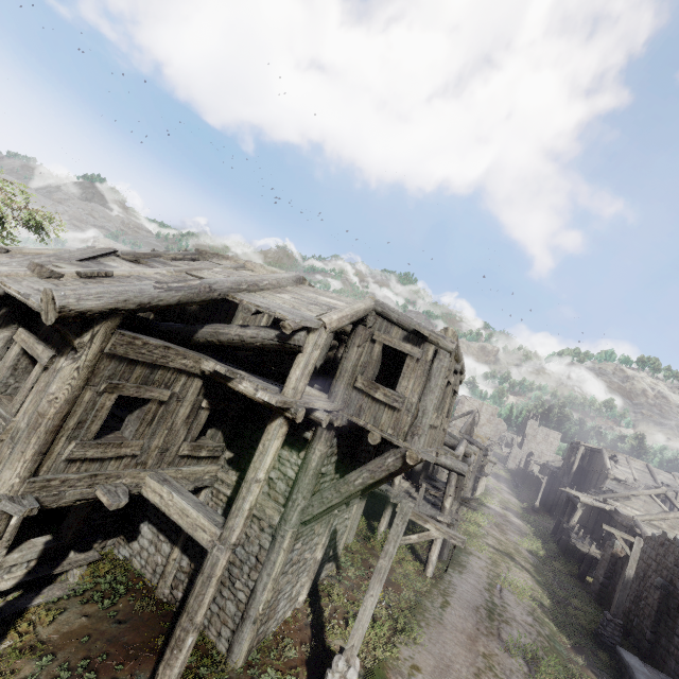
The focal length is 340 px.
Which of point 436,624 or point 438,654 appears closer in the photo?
point 438,654

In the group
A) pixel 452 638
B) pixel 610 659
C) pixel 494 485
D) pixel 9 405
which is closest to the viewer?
pixel 9 405

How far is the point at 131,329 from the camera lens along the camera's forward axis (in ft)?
27.2

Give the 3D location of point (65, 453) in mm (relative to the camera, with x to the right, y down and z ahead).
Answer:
(-4658, 1937, 5766)

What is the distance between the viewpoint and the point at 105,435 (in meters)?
6.53

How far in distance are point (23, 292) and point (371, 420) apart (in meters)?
7.09

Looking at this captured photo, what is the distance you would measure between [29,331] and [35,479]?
8.71 ft

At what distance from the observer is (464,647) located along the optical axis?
10.7m

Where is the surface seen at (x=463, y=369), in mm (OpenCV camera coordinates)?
(4110, 1005, 11289)

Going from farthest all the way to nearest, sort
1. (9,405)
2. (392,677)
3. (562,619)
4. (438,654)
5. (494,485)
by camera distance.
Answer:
(494,485) → (562,619) → (438,654) → (392,677) → (9,405)

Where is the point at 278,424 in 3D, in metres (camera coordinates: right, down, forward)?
(-1.19, 1.66, 6.62)

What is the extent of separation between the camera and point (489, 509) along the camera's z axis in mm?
32594

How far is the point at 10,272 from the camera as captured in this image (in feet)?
20.0

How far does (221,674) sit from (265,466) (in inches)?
199

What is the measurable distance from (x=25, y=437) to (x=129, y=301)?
8.48 ft

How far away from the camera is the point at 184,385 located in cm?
746

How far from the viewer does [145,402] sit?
6.86 metres

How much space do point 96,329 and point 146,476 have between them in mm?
3560

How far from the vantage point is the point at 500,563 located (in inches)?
742

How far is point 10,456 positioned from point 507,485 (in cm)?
6363

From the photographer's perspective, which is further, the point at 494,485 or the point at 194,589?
the point at 494,485

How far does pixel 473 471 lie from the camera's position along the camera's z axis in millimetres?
29578

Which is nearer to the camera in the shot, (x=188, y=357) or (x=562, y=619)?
(x=188, y=357)
